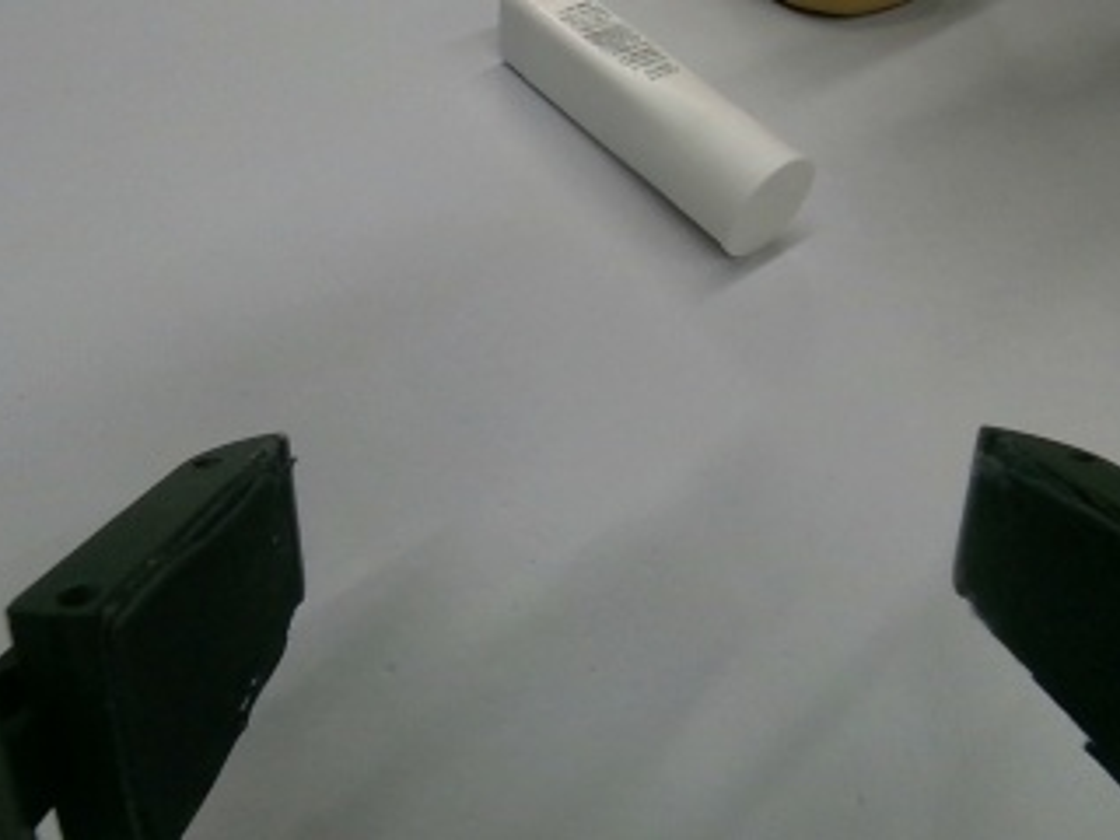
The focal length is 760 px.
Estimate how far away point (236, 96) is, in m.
0.182
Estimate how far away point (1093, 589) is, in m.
0.071
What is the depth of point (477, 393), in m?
0.141
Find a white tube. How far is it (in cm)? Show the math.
Pixel: (656, 113)
Edges: (613, 152), (686, 67)
Apparent span = √((686 - 613)² + (152 - 67)²) = 112 px
Real span ≈ 2.4 cm
Depth = focal length · real span / apparent span = 760 · 2.4 / 112 = 16.3 cm
